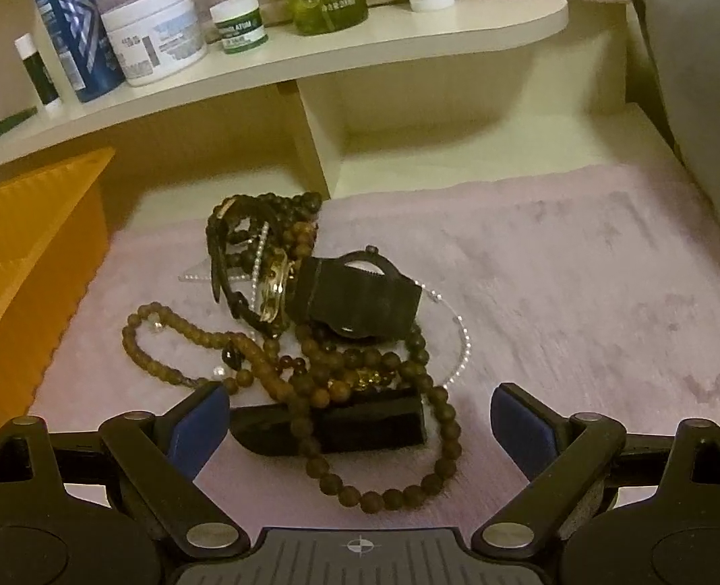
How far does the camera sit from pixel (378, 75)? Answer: about 35.1 cm
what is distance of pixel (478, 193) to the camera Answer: about 29.0 cm
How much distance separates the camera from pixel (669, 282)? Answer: about 21.2 cm
